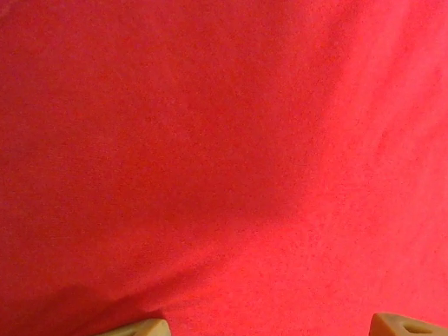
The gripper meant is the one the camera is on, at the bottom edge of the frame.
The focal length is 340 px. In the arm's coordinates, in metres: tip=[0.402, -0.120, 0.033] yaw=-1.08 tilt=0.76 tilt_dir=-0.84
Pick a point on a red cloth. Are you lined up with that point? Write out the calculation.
Red cloth: pixel (262, 175)
Where the gripper would land if lowered vertically: (232, 307)
Gap right in the picture ≈ 0.013 m
Gap up in the picture ≈ 0.039 m
Picture right, in the arm's axes = (cos(yaw), sin(yaw)) = (cos(-1.08), sin(-1.08)) = (0.471, -0.882)
Picture up, in the arm's axes = (-sin(yaw), cos(yaw)) = (0.882, 0.471)
Move = gap right * picture right + gap up * picture up = 0.013 * (0.471, -0.882) + 0.039 * (0.882, 0.471) = (0.041, 0.007) m
New position = tip + move = (0.402, -0.120) + (0.041, 0.007) = (0.443, -0.113) m
Length of the move = sqrt(0.041^2 + 0.007^2) = 0.042 m
Lined up (within 0.02 m)? 0.042 >= 0.02, so no
